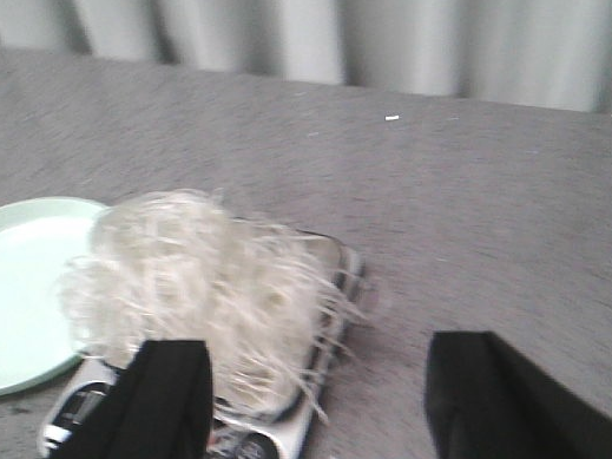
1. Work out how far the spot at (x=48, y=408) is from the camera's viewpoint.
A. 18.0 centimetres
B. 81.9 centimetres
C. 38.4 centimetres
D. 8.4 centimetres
C
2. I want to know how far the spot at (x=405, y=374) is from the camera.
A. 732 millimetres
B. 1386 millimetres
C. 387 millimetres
C
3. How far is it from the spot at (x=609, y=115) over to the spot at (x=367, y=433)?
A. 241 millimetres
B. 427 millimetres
B
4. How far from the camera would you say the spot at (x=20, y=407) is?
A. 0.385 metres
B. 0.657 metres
A
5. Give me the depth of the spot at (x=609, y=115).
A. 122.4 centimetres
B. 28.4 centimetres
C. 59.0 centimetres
C
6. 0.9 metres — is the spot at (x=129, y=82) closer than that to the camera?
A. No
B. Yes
B
